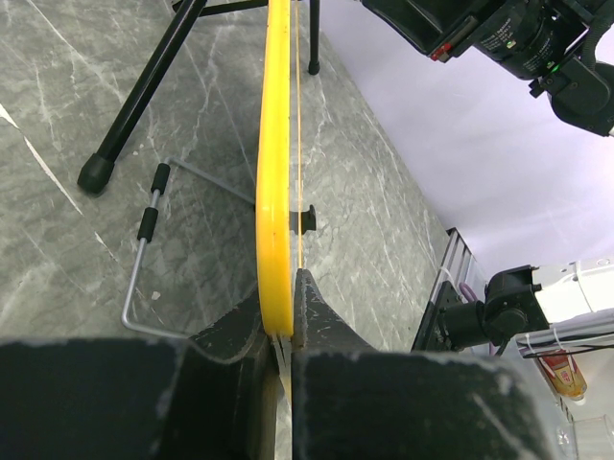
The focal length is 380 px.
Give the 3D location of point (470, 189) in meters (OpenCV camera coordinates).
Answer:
(0.333, -0.087, 0.755)

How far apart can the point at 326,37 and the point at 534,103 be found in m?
0.40

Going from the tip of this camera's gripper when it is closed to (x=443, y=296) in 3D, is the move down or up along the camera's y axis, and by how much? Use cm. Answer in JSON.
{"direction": "down", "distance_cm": 8.7}

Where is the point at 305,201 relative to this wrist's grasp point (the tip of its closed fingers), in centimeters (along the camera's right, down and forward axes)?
(0.6, -5.5, 30.5)

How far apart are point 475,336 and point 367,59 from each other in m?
0.54

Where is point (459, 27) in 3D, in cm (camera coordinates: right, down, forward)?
(13.6, -18.1, 32.8)

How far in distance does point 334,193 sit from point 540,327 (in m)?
0.31

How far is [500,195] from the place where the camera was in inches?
28.99

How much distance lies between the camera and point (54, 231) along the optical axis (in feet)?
0.80

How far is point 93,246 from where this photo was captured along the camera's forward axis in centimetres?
25.6

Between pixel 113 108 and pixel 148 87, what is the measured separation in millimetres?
61

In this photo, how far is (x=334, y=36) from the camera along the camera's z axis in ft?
2.43

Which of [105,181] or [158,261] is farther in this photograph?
[158,261]

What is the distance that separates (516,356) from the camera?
773 mm

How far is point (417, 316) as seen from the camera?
0.54 m

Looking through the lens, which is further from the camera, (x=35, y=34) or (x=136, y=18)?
(x=136, y=18)

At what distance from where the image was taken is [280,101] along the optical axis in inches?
3.36

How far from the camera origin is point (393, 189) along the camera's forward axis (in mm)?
660

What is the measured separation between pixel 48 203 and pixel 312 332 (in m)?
0.24

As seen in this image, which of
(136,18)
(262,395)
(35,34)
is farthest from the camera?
(136,18)

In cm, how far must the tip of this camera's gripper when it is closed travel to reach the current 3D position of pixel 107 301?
16.4

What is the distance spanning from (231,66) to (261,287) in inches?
17.46

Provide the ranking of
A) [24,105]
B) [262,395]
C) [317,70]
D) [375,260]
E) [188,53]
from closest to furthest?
1. [262,395]
2. [24,105]
3. [188,53]
4. [375,260]
5. [317,70]

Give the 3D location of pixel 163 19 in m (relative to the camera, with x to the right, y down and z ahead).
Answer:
(-0.152, -0.228, 0.398)

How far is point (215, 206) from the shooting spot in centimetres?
34.9

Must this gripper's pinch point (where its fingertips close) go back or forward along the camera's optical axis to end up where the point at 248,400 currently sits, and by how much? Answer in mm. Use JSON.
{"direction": "back", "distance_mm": 95}

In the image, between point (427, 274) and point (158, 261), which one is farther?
point (427, 274)
